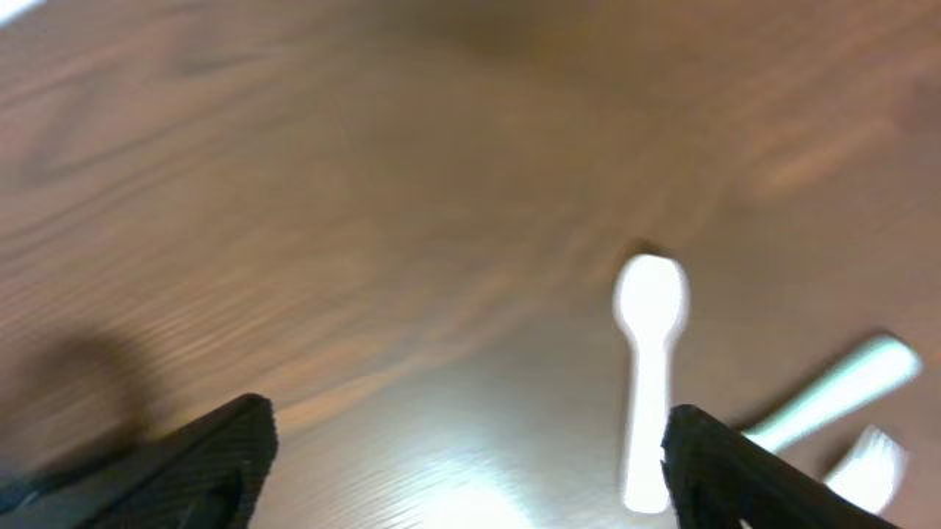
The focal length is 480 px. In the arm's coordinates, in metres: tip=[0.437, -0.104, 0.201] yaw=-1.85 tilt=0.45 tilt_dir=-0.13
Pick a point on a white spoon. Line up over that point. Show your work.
White spoon: at (652, 303)
Going straight down, the gripper lands at: (491, 321)
Offset right in the image ≈ 0.099 m
Offset up in the image ≈ 0.013 m
Image right, in the arm's axes = (cos(yaw), sin(yaw)) = (cos(-1.85), sin(-1.85)) = (-0.276, -0.961)
Image up, in the arm's axes = (-sin(yaw), cos(yaw)) = (0.961, -0.276)
Move = offset right * image right + offset up * image up = 0.099 * (-0.276, -0.961) + 0.013 * (0.961, -0.276) = (-0.015, -0.099) m
Target = tip + move = (0.437, -0.104) + (-0.015, -0.099) = (0.422, -0.203) m
Distance to move = sqrt((-0.015)^2 + (-0.099)^2) = 0.100 m
Lined up before moving (within 0.02 m)? 0.100 >= 0.02, so no
